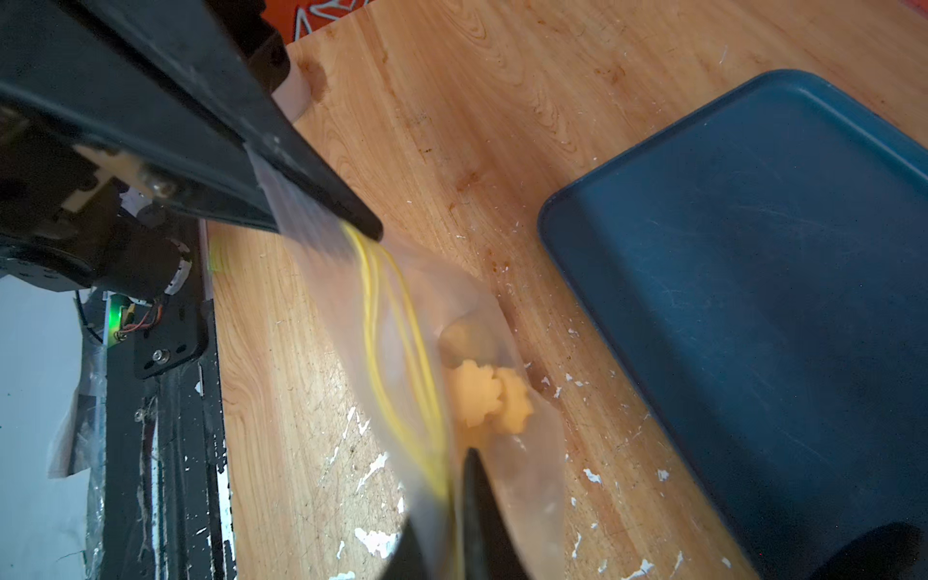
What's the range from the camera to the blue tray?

24.4 cm

